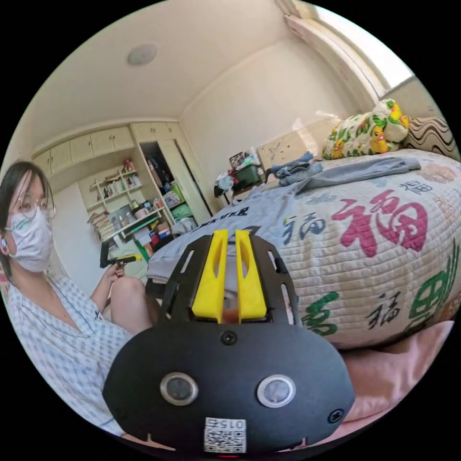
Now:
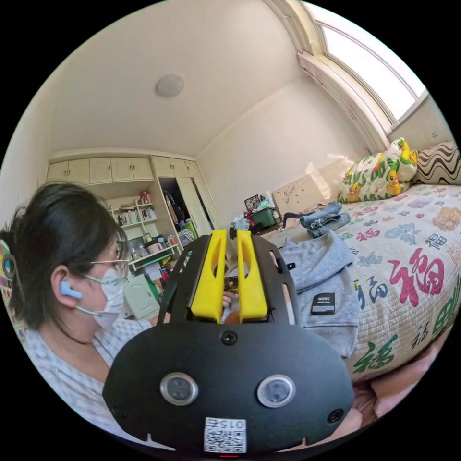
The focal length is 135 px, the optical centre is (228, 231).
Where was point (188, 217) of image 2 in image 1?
[172, 179]
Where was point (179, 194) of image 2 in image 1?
[162, 157]
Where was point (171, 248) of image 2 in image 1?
[157, 212]
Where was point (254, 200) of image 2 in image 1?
[238, 158]
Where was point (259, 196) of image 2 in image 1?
[243, 153]
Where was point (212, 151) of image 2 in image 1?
[194, 111]
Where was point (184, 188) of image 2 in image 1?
[167, 151]
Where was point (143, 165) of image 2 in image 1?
[123, 134]
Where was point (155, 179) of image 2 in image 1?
[136, 146]
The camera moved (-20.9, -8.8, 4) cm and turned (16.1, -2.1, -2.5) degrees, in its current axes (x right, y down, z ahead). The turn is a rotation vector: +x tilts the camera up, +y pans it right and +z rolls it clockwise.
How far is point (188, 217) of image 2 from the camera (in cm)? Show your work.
In image 1: (172, 179)
Lens distortion: too large to triangulate
Depth by eye ≈ 311.0 cm
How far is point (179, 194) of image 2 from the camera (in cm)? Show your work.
In image 1: (162, 157)
Lens distortion: too large to triangulate
Depth by eye ≈ 315.8 cm
